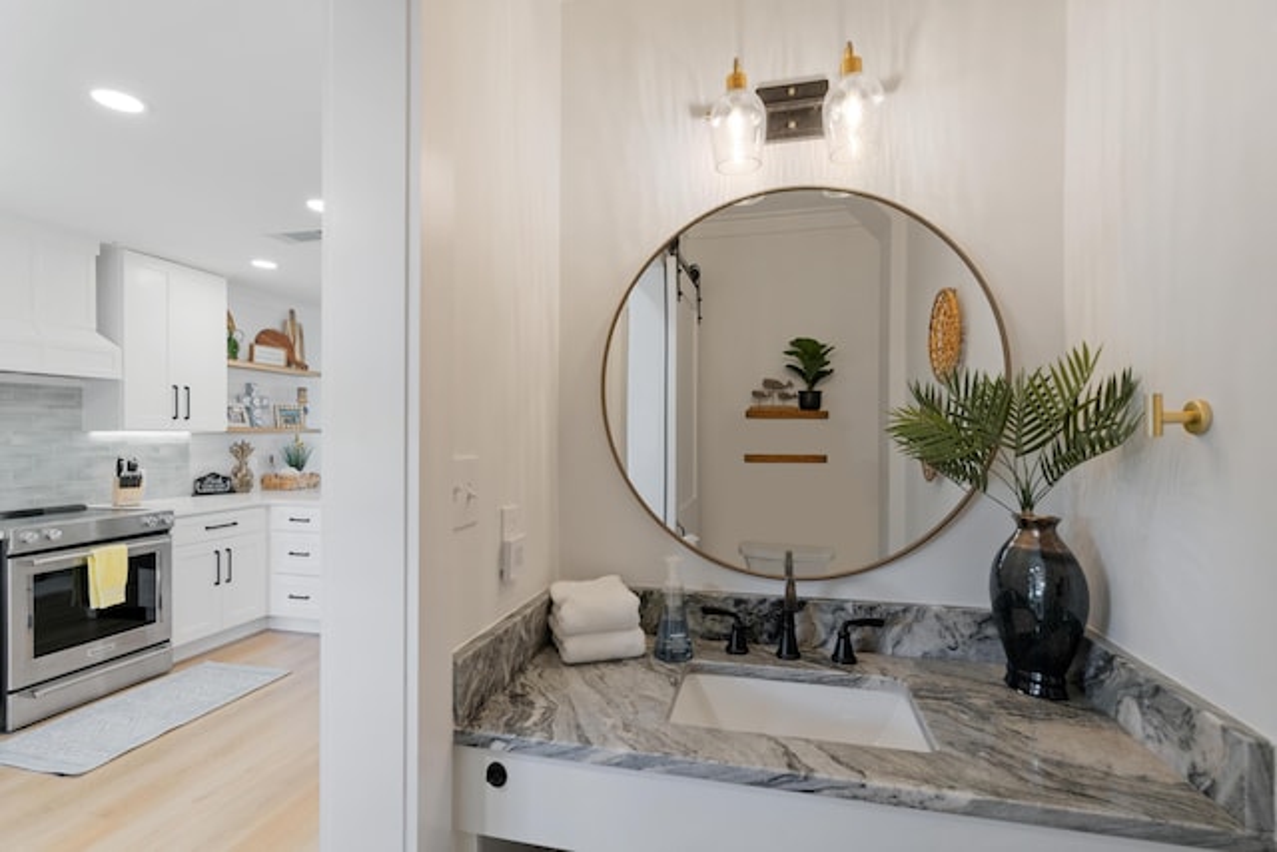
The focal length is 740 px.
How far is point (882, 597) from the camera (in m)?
1.404
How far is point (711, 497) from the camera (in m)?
1.478
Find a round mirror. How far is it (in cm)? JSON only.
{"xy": [747, 392], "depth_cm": 147.0}
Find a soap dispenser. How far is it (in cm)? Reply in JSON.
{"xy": [673, 619], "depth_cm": 138.5}
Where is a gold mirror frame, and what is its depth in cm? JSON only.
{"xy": [934, 350], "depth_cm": 137.6}
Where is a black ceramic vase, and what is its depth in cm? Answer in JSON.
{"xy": [1038, 607], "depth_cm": 115.2}
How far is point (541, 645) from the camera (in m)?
1.411
